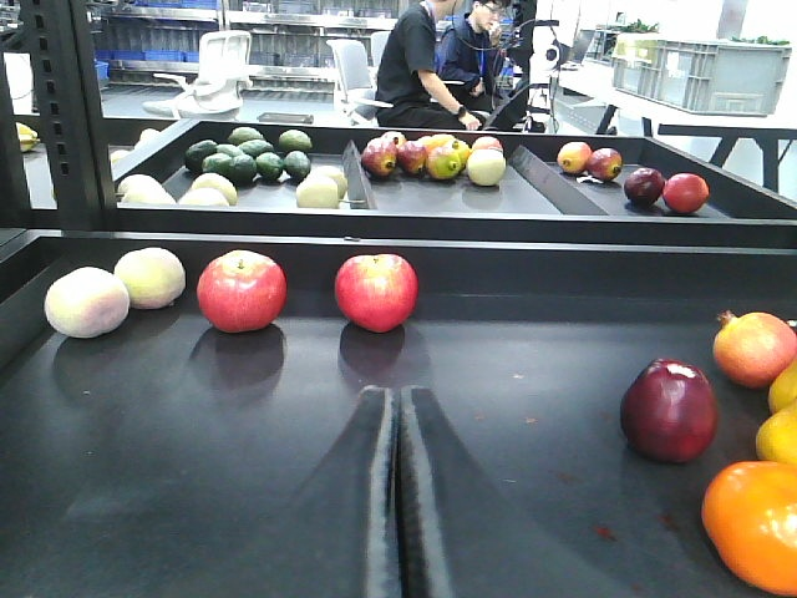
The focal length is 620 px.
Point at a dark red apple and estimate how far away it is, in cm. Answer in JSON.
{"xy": [668, 411], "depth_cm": 50.7}
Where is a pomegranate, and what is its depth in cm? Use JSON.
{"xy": [752, 348], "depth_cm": 62.0}
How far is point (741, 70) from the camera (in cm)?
199.4
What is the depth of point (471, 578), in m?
0.06
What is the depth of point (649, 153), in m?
1.56
